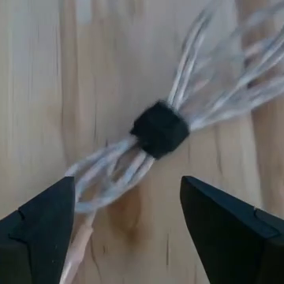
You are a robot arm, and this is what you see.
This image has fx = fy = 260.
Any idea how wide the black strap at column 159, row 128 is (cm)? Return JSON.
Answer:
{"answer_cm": 2.3}
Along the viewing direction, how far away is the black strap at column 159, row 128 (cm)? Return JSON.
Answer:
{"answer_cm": 11.8}
